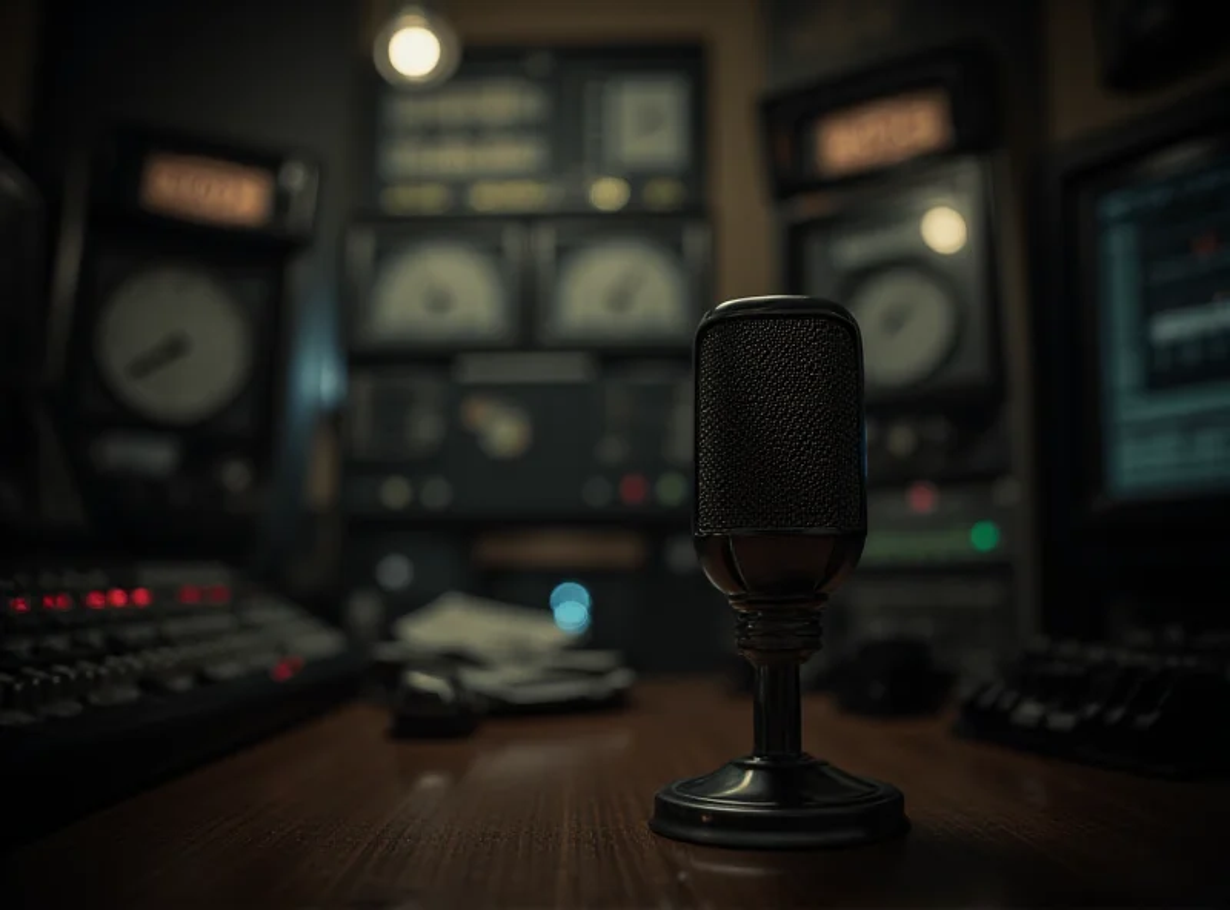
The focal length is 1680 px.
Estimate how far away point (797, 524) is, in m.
0.70
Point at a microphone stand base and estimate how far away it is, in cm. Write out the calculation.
Position in the image: (778, 807)
Endpoints: (655, 807), (904, 807)
Span in pixels = 904 - 655 = 249 px
True span ≈ 10.4 cm
Distance from the camera = focal length · true span / span in pixels = 1680 · 10.4 / 249 = 70.2 cm
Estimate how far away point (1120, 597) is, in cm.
104.0
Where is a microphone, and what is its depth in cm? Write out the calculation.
Position in the image: (778, 560)
Endpoints: (778, 297), (778, 846)
Span in pixels = 846 - 297 = 549 px
True span ≈ 23.4 cm
Distance from the camera = focal length · true span / span in pixels = 1680 · 23.4 / 549 = 71.6 cm
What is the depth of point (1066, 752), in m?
0.85
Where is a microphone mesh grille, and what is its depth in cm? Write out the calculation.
Position in the image: (778, 426)
Endpoints: (778, 315), (780, 529)
Span in pixels = √((780 - 778)² + (529 - 315)²) = 214 px
True span ≈ 9.1 cm
Distance from the camera = focal length · true span / span in pixels = 1680 · 9.1 / 214 = 71.4 cm
